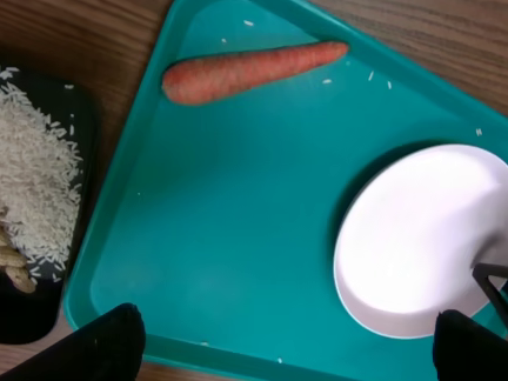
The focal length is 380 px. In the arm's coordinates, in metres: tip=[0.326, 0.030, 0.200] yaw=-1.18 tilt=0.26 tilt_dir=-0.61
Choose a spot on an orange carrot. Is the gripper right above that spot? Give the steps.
Orange carrot: pixel (209, 78)
Spot straight below the gripper: (228, 151)
Gap right in the picture ≈ -0.012 m
Gap up in the picture ≈ 0.053 m
Picture right, in the arm's axes = (cos(yaw), sin(yaw)) = (cos(-1.18), sin(-1.18)) = (0.381, -0.925)
Picture up, in the arm's axes = (-sin(yaw), cos(yaw)) = (0.925, 0.381)
Move = gap right * picture right + gap up * picture up = -0.012 * (0.381, -0.925) + 0.053 * (0.925, 0.381) = (0.044, 0.031) m
New position = tip + move = (0.326, 0.030) + (0.044, 0.031) = (0.370, 0.061) m
Length of the move = sqrt(0.044^2 + 0.031^2) = 0.054 m
Lined up (within 0.02 m)? 0.054 >= 0.02, so no
